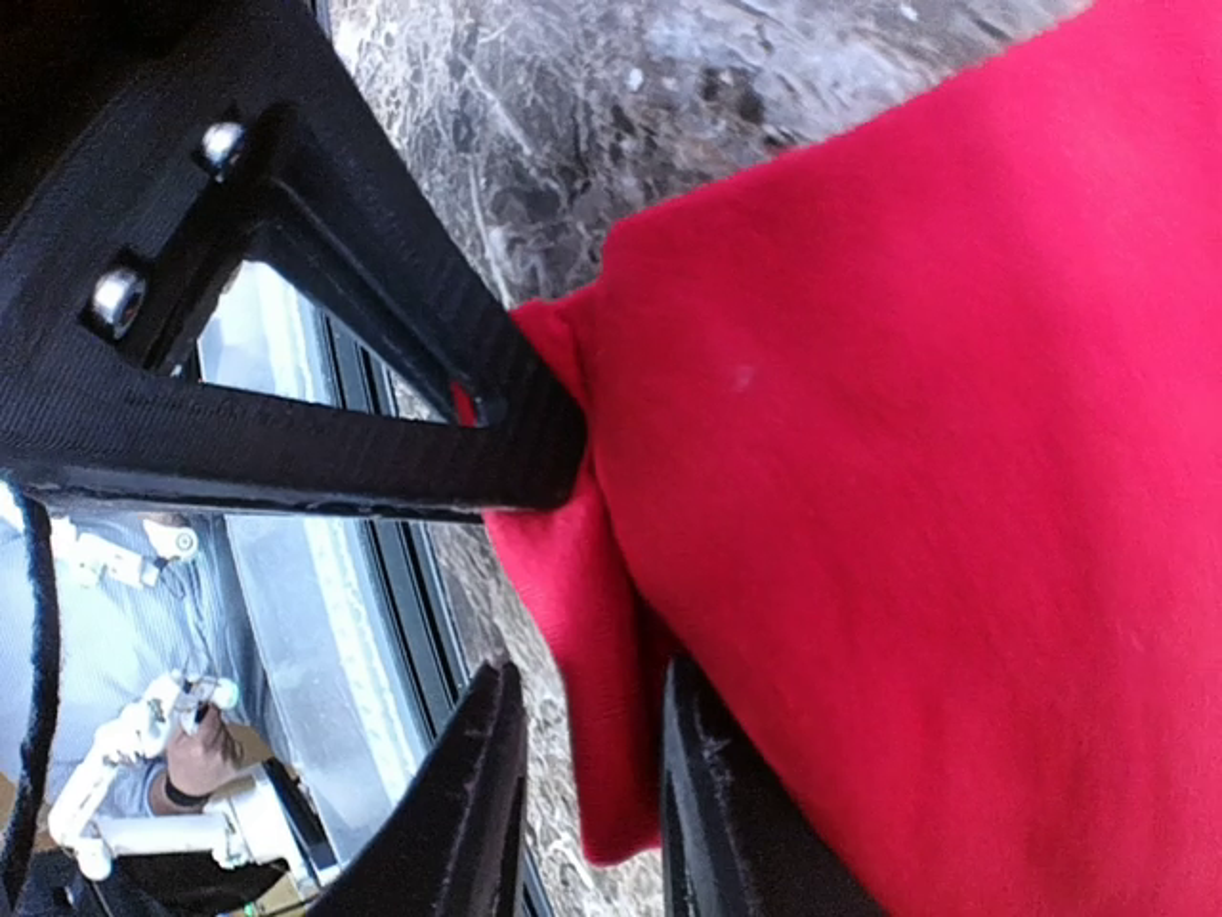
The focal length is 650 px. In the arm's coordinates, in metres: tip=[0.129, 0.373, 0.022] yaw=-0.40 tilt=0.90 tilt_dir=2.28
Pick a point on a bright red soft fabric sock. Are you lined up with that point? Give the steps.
Bright red soft fabric sock: pixel (898, 373)
Going straight down, the gripper lands at: (607, 689)
Offset right in the picture ≈ 0.031 m
Offset up in the picture ≈ 0.043 m
Picture right, in the arm's axes = (cos(yaw), sin(yaw)) = (cos(-0.40), sin(-0.40)) = (0.921, -0.389)
Picture up, in the arm's axes = (-sin(yaw), cos(yaw)) = (0.389, 0.921)
Move = offset right · picture right + offset up · picture up = 0.031 · (0.921, -0.389) + 0.043 · (0.389, 0.921) = (0.045, 0.028) m
Target = tip + move = (0.129, 0.373) + (0.045, 0.028) = (0.174, 0.401) m
Length of the move = √(0.045² + 0.028²) = 0.053 m
Lined up (within 0.02 m)? 0.053 ≥ 0.02, so no
